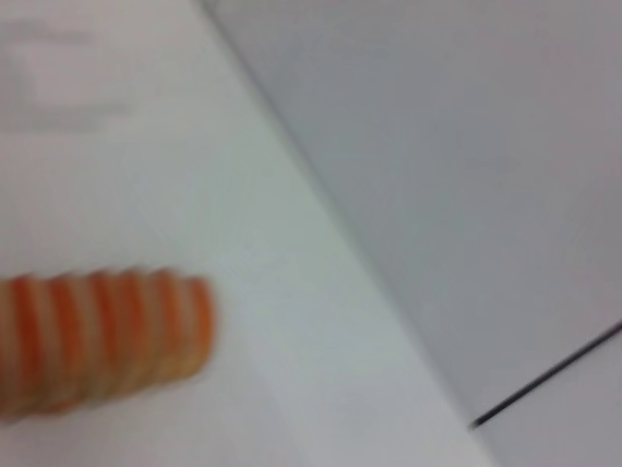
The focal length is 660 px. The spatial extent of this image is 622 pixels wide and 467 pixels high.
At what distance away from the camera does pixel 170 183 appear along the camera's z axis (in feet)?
1.47

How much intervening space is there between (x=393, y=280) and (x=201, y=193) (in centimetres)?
14.8

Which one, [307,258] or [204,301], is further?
[307,258]

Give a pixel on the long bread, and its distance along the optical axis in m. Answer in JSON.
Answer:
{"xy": [86, 339], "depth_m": 0.303}

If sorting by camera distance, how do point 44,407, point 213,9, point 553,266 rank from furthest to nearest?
point 213,9, point 553,266, point 44,407

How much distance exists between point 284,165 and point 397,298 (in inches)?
5.35

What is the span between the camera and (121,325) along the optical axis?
31.3cm

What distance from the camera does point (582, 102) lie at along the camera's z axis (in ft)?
1.14

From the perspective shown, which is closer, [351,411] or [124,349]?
[124,349]

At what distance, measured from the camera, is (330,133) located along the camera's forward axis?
49.2cm

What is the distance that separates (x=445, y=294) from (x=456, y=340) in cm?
3.2

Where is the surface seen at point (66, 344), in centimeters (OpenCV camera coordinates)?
(-10.8, 4.9, 29.8)

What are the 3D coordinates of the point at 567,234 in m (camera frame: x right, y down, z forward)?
(0.143, 0.000, 0.366)

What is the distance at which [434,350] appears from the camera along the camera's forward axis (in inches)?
17.91

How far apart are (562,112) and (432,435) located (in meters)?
0.22

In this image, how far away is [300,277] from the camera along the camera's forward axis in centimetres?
45.3

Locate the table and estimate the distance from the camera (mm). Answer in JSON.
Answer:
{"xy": [141, 164], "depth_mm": 447}

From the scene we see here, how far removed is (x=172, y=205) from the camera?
17.22 inches

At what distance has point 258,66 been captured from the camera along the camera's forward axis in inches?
21.38
